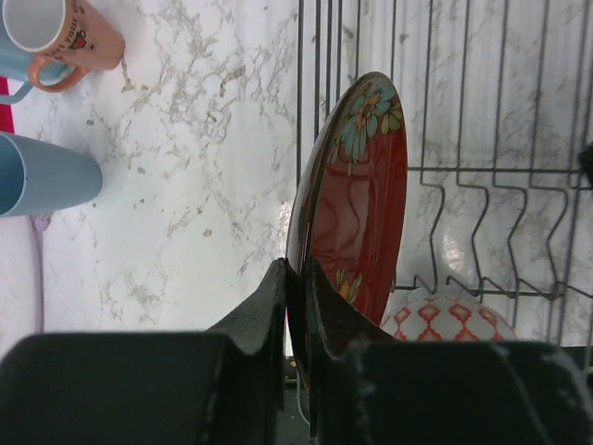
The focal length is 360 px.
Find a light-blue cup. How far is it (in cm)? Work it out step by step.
Position in the image: (46, 176)
Edges: (51, 144), (51, 210)
Apparent size = 210 - 144 = 66 px
True size ~ 6.5 cm
Depth = focal length * true size / apparent size = 360 * 6.5 / 66 = 35.5 cm
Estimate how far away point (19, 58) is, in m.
0.352
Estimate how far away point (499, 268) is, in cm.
33.3
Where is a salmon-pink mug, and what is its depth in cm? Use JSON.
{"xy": [67, 31], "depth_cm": 31.5}
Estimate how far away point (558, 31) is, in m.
0.309
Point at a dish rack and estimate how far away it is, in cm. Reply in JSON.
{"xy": [493, 78], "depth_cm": 32.2}
